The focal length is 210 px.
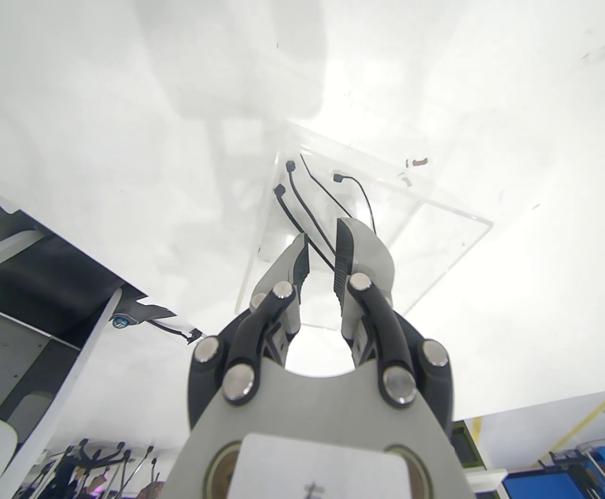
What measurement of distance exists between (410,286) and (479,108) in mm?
126

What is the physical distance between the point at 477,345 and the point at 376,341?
24.7cm

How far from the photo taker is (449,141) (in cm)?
11.0

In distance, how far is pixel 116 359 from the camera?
141.7 centimetres

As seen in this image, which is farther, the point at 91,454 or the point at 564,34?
the point at 91,454

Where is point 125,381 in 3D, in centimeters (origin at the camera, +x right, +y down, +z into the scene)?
(-146.2, 111.5, 158.4)

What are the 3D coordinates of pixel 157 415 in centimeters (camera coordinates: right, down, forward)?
(-150.7, 168.4, 195.1)

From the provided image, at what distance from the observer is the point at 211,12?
0.259 ft

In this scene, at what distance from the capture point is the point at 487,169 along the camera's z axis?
4.71 inches

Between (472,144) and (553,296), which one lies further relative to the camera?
(553,296)

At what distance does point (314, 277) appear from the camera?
160 mm

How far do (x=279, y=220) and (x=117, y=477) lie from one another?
428.3 centimetres

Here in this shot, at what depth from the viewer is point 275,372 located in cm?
6.1

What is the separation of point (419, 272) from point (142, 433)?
346.6 cm

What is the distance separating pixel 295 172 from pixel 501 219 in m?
0.138

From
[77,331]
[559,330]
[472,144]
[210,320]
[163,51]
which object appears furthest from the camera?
[77,331]

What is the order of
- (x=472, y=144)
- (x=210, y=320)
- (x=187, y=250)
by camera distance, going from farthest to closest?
1. (x=210, y=320)
2. (x=187, y=250)
3. (x=472, y=144)

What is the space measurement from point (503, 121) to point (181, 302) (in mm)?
239

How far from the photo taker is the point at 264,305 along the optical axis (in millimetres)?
80

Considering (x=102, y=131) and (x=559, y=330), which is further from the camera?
(x=559, y=330)

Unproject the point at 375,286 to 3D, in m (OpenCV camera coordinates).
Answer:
(0.022, 0.021, 0.086)

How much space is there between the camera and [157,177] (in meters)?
0.112

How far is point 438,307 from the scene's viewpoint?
0.629ft
